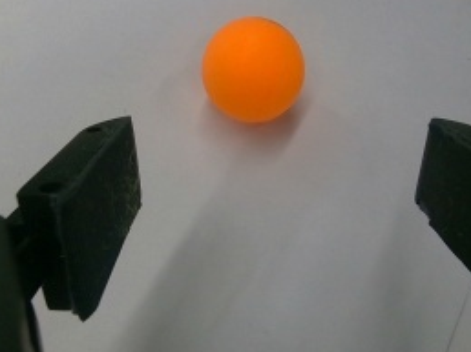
Before I do anything, I need to know how wide the orange ball is.
3.7 centimetres
How far does the orange ball lie from the point of view of this shot?
13.7 centimetres
